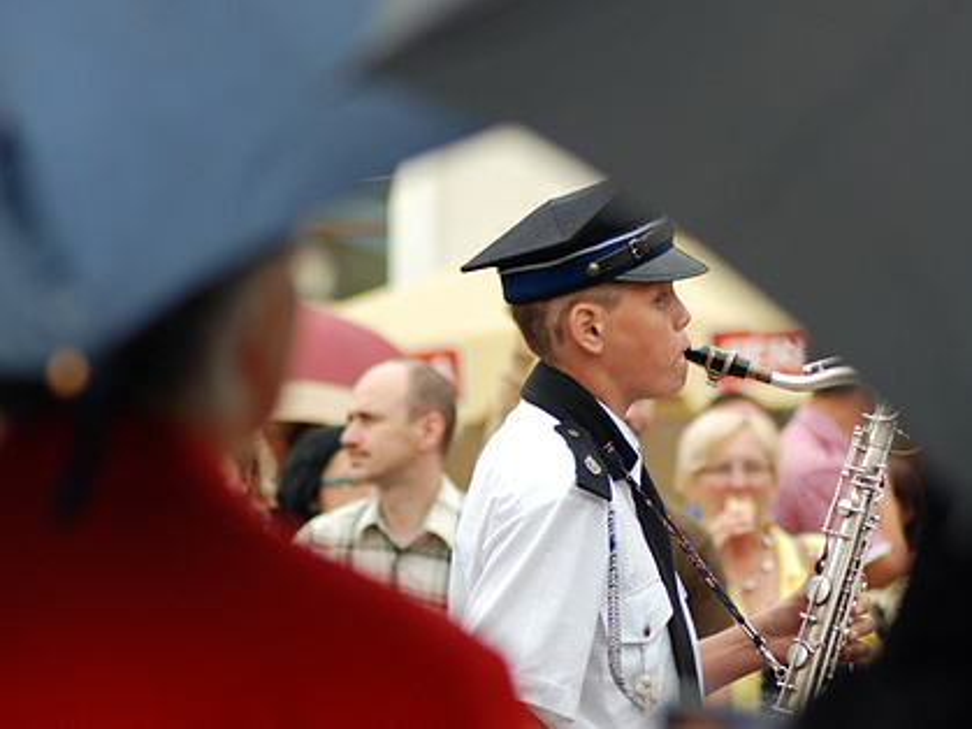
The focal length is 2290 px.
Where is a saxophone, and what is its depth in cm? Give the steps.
Position in the image: (836, 528)
Edge pixels: (817, 365), (831, 676)
Span in the image = √((831 − 817)² + (676 − 365)²) = 311 px
True span ≈ 44.7 cm
Distance = focal length × true span ÷ span in the image = 2290 × 44.7 ÷ 311 = 329.1 cm
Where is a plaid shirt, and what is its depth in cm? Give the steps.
Position in the image: (381, 549)
Edge pixels: (298, 532), (451, 553)
Span in the image = √((451 − 298)² + (553 − 532)²) = 154 px
True span ≈ 28.4 cm
Distance = focal length × true span ÷ span in the image = 2290 × 28.4 ÷ 154 = 422.3 cm
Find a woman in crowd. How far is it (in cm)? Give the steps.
Position in the image: (741, 516)
Edge pixels: (722, 407), (773, 697)
Span in the image = √((773 − 722)² + (697 − 407)²) = 294 px
True span ≈ 54.6 cm
Distance = focal length × true span ÷ span in the image = 2290 × 54.6 ÷ 294 = 425.3 cm
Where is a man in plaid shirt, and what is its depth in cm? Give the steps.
Position in the image: (400, 479)
Edge pixels: (393, 586), (404, 361)
Span in the image = √((404 − 393)² + (586 − 361)²) = 225 px
True span ≈ 41.7 cm
Distance = focal length × true span ÷ span in the image = 2290 × 41.7 ÷ 225 = 424.4 cm
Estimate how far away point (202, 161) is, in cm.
201.4
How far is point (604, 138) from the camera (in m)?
2.098
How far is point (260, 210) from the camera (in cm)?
201.5
